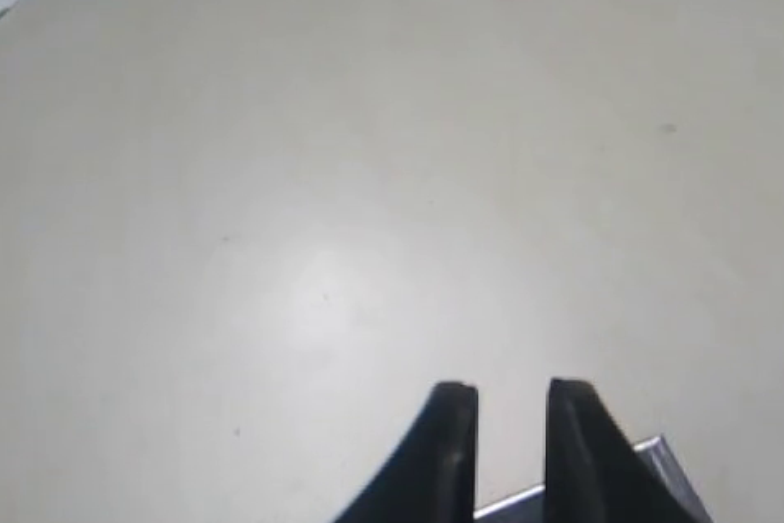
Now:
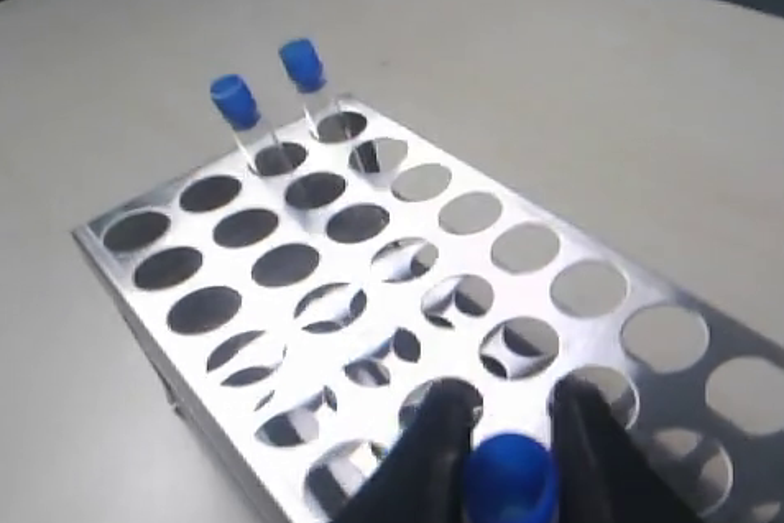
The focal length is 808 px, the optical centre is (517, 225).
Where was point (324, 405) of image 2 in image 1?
out of view
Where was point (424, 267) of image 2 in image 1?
out of view
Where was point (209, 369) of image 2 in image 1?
out of view
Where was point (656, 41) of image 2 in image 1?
out of view
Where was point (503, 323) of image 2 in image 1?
out of view
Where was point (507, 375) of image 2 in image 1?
out of view
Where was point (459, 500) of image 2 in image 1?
on the gripper
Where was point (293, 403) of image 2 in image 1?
out of view
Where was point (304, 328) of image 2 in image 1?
out of view
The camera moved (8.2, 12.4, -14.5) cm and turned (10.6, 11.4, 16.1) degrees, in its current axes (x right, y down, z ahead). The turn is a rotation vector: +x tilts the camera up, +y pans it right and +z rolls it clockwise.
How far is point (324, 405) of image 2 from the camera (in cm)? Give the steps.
Match in image 1: out of view, so can't triangulate
Depth by eye ≈ 20.6 cm
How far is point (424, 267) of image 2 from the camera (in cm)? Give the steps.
Match in image 1: out of view, so can't triangulate
Depth by eye ≈ 24.7 cm
